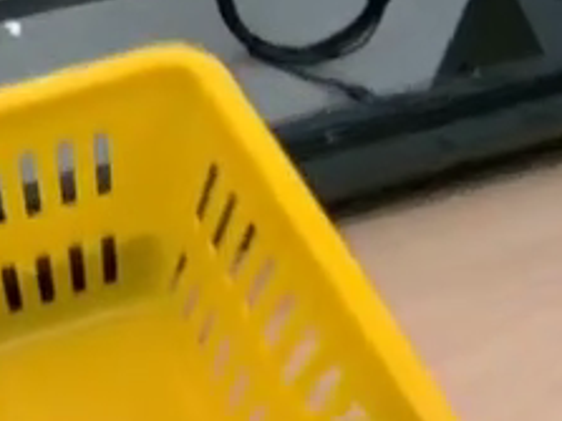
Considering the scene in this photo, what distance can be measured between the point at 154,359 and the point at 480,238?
0.08 m

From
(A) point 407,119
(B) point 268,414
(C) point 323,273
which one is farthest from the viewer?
(A) point 407,119

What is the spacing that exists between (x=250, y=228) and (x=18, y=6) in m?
1.44

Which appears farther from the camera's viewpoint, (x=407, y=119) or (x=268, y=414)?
(x=407, y=119)

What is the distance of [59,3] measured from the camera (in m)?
1.46

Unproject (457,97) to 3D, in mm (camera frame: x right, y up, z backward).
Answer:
(38, 25, -204)

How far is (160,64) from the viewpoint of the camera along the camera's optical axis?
13.4 centimetres

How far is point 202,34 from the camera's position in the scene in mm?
1467

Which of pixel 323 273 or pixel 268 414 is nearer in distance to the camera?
pixel 323 273

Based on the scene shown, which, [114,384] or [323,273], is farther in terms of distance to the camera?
[114,384]

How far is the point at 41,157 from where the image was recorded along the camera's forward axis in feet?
0.43

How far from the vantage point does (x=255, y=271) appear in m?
0.13

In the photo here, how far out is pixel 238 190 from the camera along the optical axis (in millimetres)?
132

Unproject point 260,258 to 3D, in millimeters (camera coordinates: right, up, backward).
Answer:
(-4, -8, -131)

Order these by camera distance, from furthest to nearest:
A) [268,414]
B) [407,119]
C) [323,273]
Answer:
[407,119] > [268,414] > [323,273]

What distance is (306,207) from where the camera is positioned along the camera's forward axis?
12.2 cm

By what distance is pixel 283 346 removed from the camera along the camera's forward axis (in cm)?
13.1

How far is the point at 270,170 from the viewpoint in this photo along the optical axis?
0.12 meters

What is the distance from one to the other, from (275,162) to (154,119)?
2.5 cm

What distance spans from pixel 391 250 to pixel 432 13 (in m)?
1.45

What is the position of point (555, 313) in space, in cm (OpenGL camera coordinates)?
(5.8, -2.3, -19.3)

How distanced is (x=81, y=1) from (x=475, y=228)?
138.3cm
